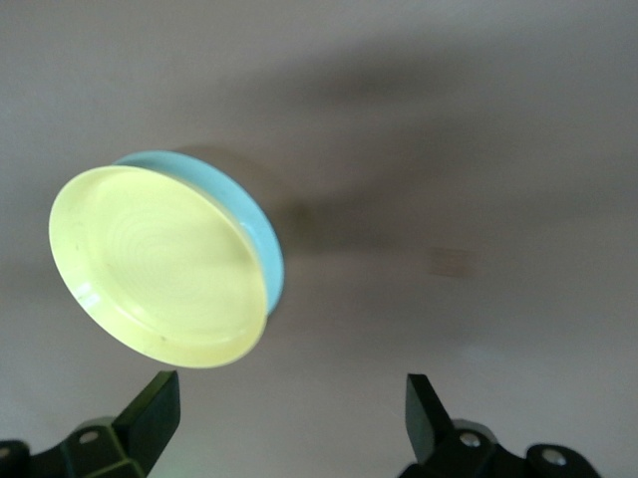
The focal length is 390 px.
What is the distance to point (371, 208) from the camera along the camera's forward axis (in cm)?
27.9

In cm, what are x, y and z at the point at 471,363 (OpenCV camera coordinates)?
(12.4, 10.3, 32.0)

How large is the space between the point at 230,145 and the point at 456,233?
0.573 feet

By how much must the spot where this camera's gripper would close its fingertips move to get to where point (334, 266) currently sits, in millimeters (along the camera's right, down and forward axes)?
(21, -39, 146)

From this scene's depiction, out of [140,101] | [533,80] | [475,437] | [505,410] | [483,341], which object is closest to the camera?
[475,437]

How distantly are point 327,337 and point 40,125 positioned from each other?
301 mm

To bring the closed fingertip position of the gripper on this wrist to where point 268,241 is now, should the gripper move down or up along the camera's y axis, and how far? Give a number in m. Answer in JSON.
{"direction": "up", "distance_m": 0.059}

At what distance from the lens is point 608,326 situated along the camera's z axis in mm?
275

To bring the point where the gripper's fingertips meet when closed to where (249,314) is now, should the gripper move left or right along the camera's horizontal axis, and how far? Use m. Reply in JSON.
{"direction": "left", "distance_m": 0.047}

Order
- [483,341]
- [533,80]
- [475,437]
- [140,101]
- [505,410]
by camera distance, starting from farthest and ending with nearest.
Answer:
1. [505,410]
2. [483,341]
3. [140,101]
4. [533,80]
5. [475,437]

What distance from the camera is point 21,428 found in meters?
0.576

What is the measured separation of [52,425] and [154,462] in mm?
569

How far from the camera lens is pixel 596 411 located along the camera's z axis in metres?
0.311

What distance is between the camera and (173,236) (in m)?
0.298

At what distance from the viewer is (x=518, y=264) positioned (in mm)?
271

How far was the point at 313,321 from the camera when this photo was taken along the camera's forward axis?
340 millimetres

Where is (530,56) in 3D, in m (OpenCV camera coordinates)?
(0.117, -0.103, 0.214)

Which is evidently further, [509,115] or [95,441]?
[509,115]

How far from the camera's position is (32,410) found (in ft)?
1.788

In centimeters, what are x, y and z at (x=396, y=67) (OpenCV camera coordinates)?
(4.5, -10.5, 23.3)

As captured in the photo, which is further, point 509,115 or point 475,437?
point 509,115

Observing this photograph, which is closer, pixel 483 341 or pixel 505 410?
pixel 483 341

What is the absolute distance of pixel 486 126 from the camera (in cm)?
23.6

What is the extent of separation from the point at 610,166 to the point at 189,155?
28.3cm

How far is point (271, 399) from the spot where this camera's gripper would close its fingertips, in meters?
0.262

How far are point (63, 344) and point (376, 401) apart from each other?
371 mm

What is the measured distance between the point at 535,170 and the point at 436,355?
16.8 centimetres
